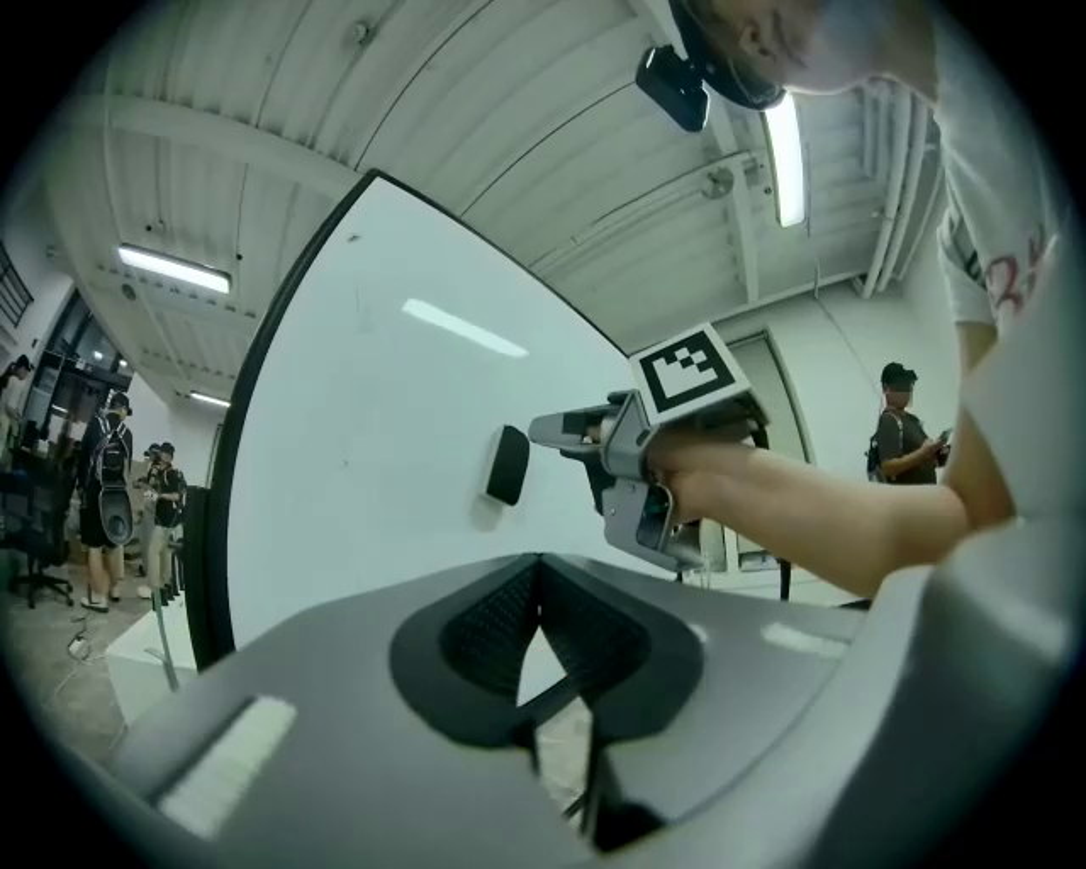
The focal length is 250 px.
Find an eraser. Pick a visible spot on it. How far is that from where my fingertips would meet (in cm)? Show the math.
Where the fingertips would meet: at (560, 550), depth ≈ 11.0 cm
Eraser: at (504, 464), depth ≈ 34.8 cm
Ahead = object depth - fingertip depth = 34.8 - 11.0 = 23.8 cm
Right of the fingertips ≈ -6.1 cm
Down from the fingertips ≈ -1.1 cm
Total distance = √(ahead² + right² + down²) = √(23.8² + (-6.1)² + (-1.1)²) = 24.6 cm
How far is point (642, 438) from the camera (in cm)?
16.2
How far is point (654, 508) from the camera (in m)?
0.169
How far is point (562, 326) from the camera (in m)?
0.594
